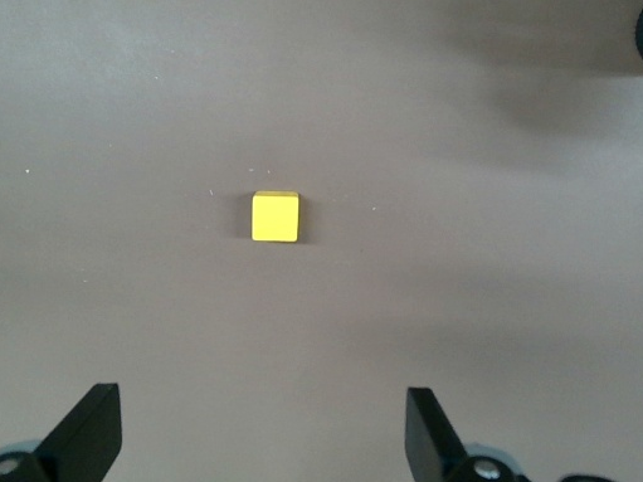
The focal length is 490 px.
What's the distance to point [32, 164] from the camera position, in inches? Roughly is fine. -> 22 inches
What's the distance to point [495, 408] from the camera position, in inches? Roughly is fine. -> 25 inches
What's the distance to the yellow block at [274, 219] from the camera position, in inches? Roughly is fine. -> 21 inches
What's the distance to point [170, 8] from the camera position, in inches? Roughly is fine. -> 21 inches
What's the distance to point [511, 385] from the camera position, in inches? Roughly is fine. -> 25 inches
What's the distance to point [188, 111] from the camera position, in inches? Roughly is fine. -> 22 inches
